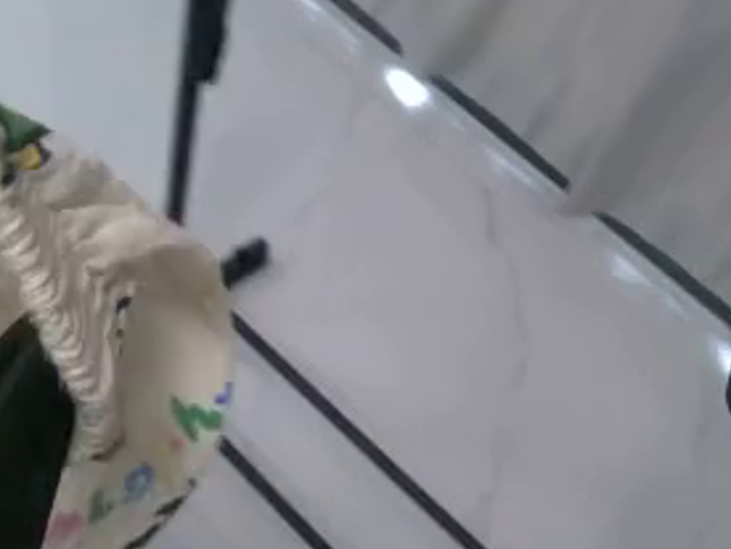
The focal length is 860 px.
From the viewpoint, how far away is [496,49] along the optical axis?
1560mm

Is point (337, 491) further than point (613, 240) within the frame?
No

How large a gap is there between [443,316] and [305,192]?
0.309 metres

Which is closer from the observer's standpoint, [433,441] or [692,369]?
[433,441]

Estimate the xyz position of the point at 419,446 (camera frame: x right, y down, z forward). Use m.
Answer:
(0.077, 0.249, 1.229)

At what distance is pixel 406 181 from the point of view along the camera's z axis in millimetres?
1512

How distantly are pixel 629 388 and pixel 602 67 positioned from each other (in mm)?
527

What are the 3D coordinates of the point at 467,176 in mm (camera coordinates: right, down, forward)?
(180, -173, 1560)

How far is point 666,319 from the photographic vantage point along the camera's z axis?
1.496m

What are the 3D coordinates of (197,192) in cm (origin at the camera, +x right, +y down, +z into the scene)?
(-26.8, -12.9, 137.6)

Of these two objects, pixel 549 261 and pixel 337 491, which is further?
pixel 549 261

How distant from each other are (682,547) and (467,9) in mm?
954

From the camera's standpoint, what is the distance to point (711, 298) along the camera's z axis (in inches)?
59.59

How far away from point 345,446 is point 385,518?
0.115 metres

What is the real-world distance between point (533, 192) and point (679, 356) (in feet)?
1.270

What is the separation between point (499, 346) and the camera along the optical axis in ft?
4.486

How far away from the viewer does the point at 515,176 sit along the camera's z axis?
159.2cm

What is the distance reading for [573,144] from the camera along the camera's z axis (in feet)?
5.101

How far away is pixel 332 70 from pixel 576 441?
80.0 cm

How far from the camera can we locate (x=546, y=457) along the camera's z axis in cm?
127.4

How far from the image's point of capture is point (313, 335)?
4.225 ft
